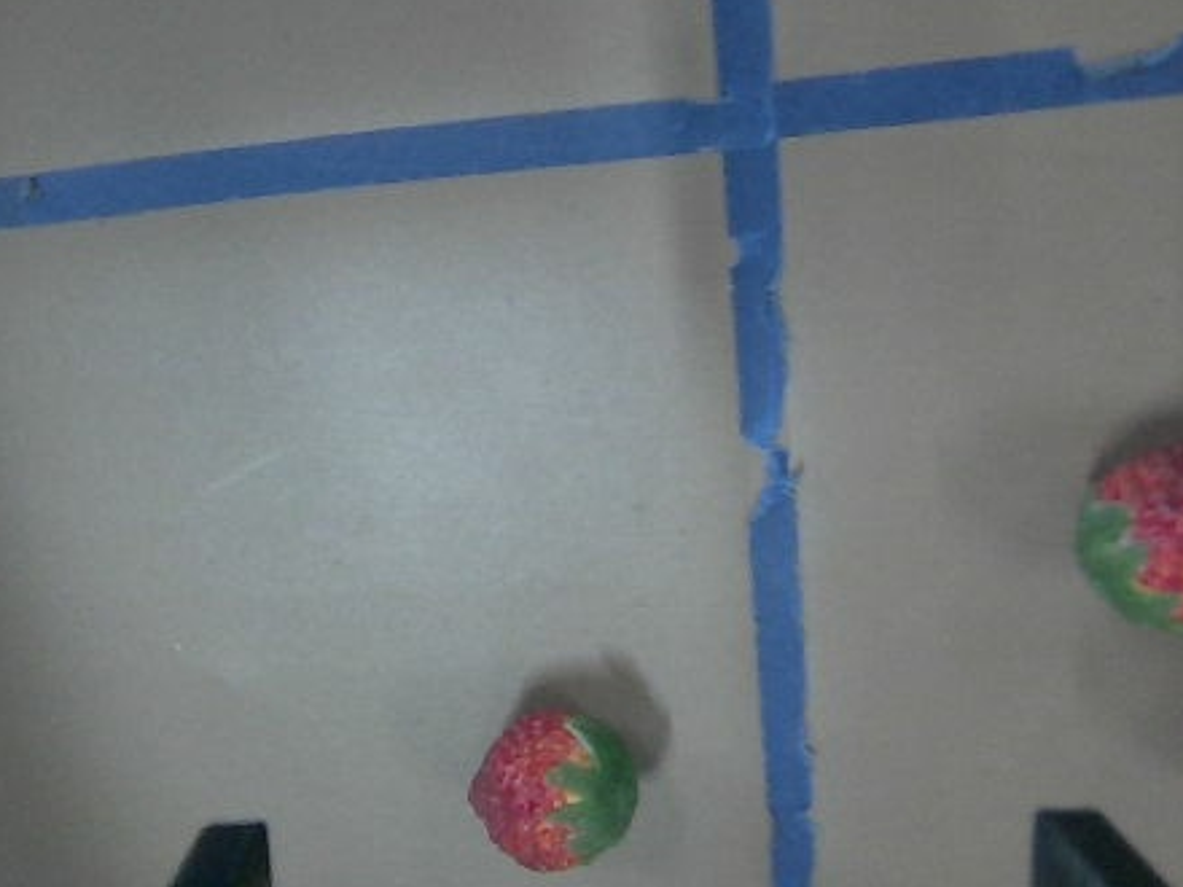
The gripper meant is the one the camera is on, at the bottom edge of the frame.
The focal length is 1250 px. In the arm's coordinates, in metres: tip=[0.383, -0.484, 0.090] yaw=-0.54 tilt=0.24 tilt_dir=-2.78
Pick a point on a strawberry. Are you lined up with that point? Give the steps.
Strawberry: pixel (555, 783)
Going straight down, the gripper lands at: (683, 552)
Error right in the picture: about -0.023 m
Error up in the picture: about -0.041 m
Picture right, in the arm's axes = (cos(yaw), sin(yaw)) = (cos(-0.54), sin(-0.54)) = (0.858, -0.514)
Picture up, in the arm's axes = (-sin(yaw), cos(yaw)) = (0.514, 0.858)
Move = error right * picture right + error up * picture up = -0.023 * (0.858, -0.514) + (-0.041) * (0.514, 0.858) = (-0.041, -0.023) m
Goal = tip + move = (0.383, -0.484) + (-0.041, -0.023) = (0.342, -0.507) m
Length of the move = sqrt((-0.041)^2 + (-0.023)^2) = 0.047 m
Lined up (within 0.02 m)? 0.047 >= 0.02, so no
